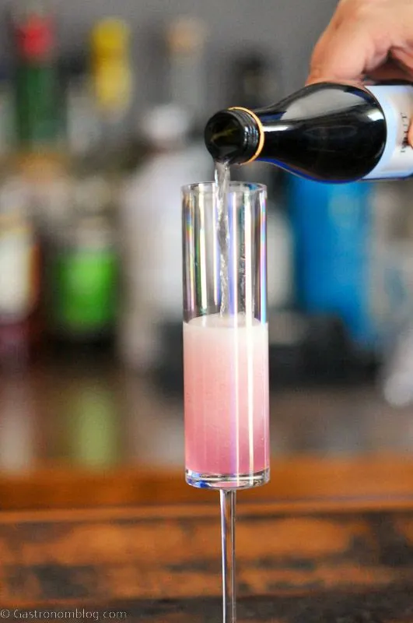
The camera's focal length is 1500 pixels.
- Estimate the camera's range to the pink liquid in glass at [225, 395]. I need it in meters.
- About 0.800m from the camera.
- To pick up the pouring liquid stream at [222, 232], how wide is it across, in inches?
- Probably around 0.2in.
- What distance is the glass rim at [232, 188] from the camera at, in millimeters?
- The camera is 800mm from the glass rim at [232, 188].
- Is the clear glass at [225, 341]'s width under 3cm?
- no
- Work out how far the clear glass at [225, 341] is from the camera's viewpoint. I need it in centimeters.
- Its depth is about 79.7cm.
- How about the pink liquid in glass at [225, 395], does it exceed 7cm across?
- no
